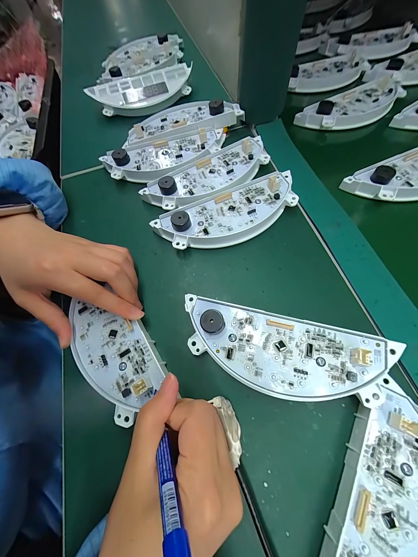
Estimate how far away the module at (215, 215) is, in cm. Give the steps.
Opposite edges: (155, 232), (292, 181)
True size ≈ 17.4 cm
Size in pixels = sqrt((292 - 155)^2 + (232 - 181)^2) = 146 px
Focal length ≈ 210 px
Distance from the camera = focal length * true size / size in pixels = 210 * 17.4 / 146 = 25.0 cm
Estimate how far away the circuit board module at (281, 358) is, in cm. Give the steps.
Opposite edges: (184, 307), (401, 357)
True size ≈ 19.3 cm
Size in pixels = sqrt((401 - 184)^2 + (357 - 307)^2) = 223 px
Distance from the camera = focal length * true size / size in pixels = 210 * 19.3 / 223 = 18.2 cm
